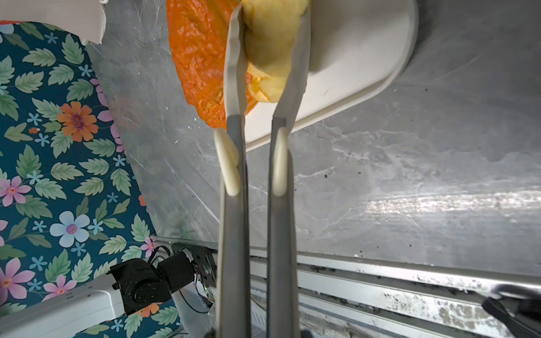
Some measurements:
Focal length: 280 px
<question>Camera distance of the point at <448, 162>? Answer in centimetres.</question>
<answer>17.0 centimetres from the camera.</answer>
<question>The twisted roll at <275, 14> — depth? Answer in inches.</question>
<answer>Roughly 5.9 inches.</answer>
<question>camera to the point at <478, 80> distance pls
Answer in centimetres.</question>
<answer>Looks like 15.1 centimetres.</answer>
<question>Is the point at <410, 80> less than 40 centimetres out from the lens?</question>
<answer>Yes</answer>
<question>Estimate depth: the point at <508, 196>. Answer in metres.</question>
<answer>Around 0.153 metres.</answer>
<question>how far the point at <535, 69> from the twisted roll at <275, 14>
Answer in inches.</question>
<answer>Somewhere around 4.9 inches.</answer>
